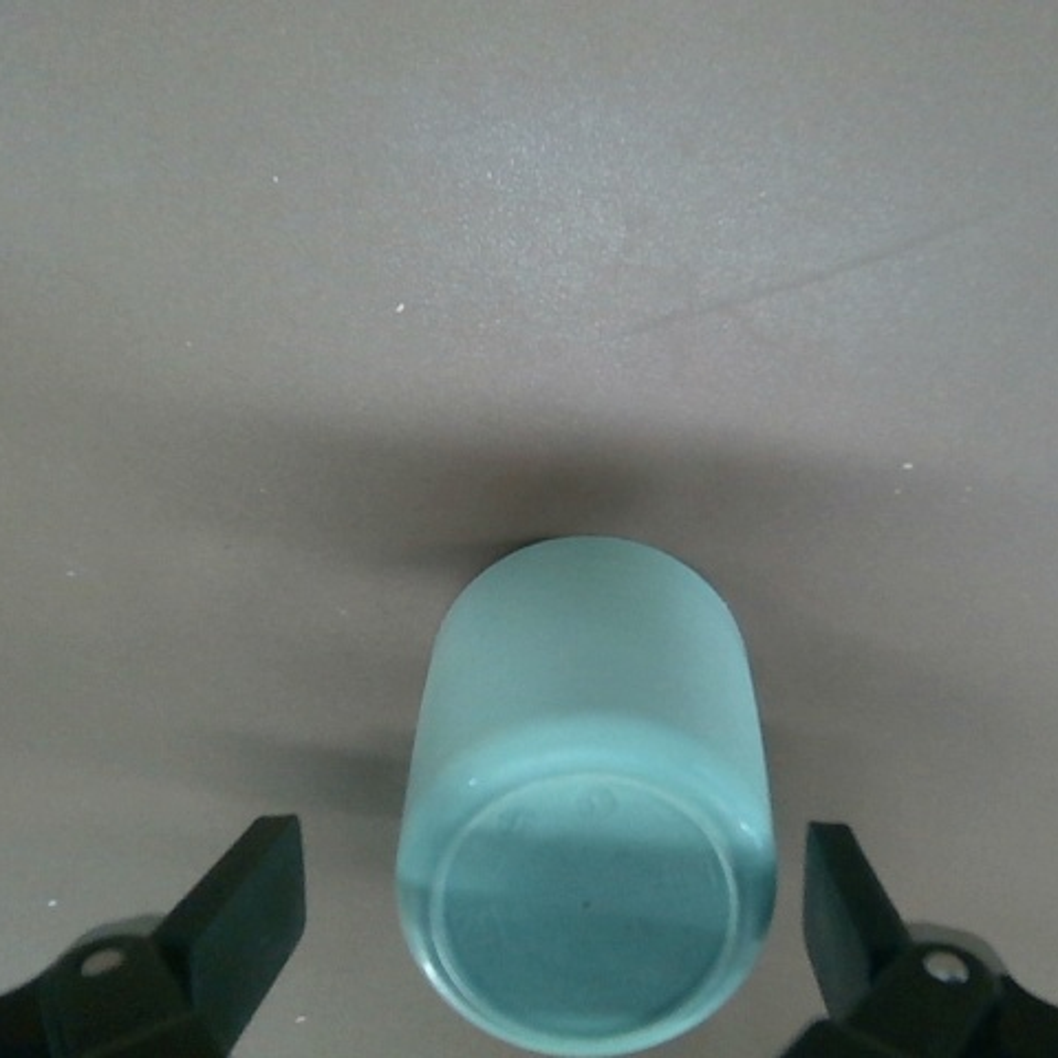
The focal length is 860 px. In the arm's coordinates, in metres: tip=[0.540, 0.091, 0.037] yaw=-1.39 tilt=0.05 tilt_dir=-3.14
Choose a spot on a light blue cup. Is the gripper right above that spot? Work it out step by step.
Light blue cup: pixel (585, 854)
Where the gripper would land: (562, 842)
Gap right in the image ≈ 0.007 m
Gap up in the image ≈ 0.021 m
Image right, in the arm's axes = (cos(yaw), sin(yaw)) = (cos(-1.39), sin(-1.39)) = (0.180, -0.984)
Image up, in the arm's axes = (-sin(yaw), cos(yaw)) = (0.984, 0.180)
Move = gap right · image right + gap up · image up = 0.007 · (0.180, -0.984) + 0.021 · (0.984, 0.180) = (0.022, -0.003) m
Goal = tip + move = (0.540, 0.091) + (0.022, -0.003) = (0.562, 0.088) m
Length of the move = √(0.022² + (-0.003)²) = 0.022 m
Lined up (within 0.02 m)? 0.022 ≥ 0.02, so no
